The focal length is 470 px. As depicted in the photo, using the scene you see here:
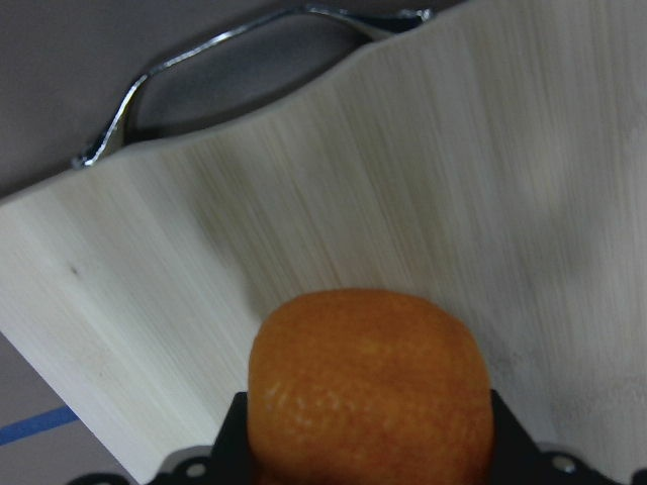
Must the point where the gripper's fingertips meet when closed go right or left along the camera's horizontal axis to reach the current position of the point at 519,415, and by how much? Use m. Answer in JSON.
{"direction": "right", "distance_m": 0.069}

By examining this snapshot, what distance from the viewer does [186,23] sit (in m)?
0.135

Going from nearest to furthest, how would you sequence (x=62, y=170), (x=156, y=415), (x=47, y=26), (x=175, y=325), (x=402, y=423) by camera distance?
(x=402, y=423) → (x=47, y=26) → (x=62, y=170) → (x=175, y=325) → (x=156, y=415)

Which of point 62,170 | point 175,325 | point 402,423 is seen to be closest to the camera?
point 402,423

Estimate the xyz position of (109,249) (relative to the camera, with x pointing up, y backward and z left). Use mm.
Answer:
(-2, -162, 75)

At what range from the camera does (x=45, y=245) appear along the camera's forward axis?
0.162 metres

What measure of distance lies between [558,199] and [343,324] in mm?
84

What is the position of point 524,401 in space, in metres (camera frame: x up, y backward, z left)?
(-0.065, -0.194, -0.082)

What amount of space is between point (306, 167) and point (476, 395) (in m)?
0.082

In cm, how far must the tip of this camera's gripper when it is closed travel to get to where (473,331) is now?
5.3

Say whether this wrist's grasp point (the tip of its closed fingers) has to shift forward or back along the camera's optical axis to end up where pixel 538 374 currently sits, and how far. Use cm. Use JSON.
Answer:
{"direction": "forward", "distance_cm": 2.7}

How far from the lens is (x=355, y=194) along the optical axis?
15.2 cm

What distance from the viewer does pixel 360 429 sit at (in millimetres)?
109

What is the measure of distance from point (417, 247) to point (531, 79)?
0.062 m

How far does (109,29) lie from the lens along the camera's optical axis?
135 millimetres

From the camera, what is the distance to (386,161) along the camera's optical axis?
0.147 meters

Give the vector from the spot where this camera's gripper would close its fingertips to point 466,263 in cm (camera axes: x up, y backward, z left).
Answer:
(5.1, -0.3, -3.7)

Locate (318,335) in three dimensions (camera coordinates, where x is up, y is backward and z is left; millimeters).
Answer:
(-24, -125, 2)

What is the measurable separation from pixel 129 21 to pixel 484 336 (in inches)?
6.28

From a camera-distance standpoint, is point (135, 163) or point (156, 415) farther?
point (156, 415)

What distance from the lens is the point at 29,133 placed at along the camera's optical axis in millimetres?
150

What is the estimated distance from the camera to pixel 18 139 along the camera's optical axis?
151 millimetres

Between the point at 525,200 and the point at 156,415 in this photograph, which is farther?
the point at 156,415

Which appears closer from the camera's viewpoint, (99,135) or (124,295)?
(99,135)

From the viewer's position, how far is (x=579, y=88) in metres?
0.136

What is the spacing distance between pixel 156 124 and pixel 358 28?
69 millimetres

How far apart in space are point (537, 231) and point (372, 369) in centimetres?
8.1
